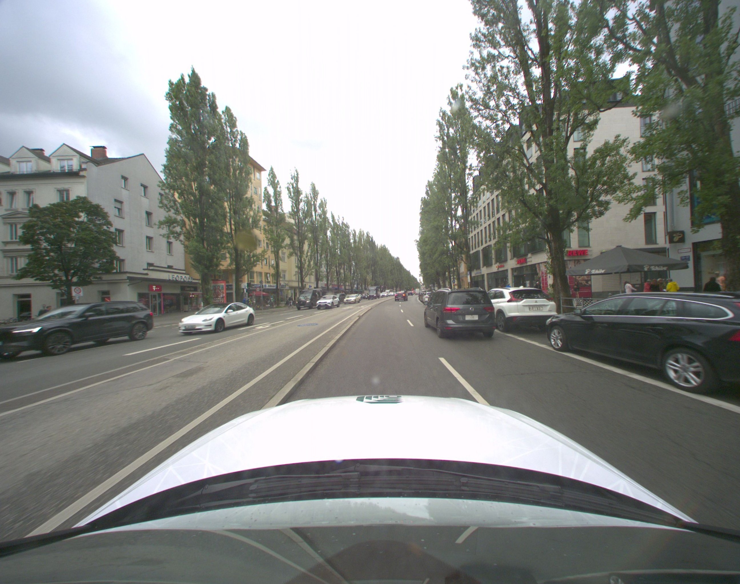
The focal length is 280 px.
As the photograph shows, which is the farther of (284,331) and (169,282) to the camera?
(169,282)

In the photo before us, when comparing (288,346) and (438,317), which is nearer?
(288,346)

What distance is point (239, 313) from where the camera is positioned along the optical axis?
50.3ft

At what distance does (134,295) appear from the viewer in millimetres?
28715

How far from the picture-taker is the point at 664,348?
14.7 ft

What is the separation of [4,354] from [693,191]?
74.9ft

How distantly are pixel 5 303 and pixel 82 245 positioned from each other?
14511mm

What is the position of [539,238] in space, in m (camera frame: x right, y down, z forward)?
(9.98, -3.12, 16.84)

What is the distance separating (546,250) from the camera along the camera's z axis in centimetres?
1546

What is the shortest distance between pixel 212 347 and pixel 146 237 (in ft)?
122

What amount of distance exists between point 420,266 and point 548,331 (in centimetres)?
6827

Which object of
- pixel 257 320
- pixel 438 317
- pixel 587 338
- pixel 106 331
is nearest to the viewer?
pixel 587 338

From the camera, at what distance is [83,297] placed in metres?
24.2

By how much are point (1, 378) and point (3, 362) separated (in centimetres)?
387

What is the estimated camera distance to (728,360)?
366 centimetres

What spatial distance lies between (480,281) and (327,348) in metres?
46.7

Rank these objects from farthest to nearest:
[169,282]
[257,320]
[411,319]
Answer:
1. [169,282]
2. [257,320]
3. [411,319]

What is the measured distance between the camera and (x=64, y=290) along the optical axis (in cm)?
2395

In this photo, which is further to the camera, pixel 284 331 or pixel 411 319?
pixel 411 319

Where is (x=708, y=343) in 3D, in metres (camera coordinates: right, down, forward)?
(4.57, 0.72, 3.79)

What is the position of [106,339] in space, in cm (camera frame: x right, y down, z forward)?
(-1051, 189, 1082)

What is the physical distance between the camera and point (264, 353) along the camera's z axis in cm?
683

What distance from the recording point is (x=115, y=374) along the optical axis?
18.3ft
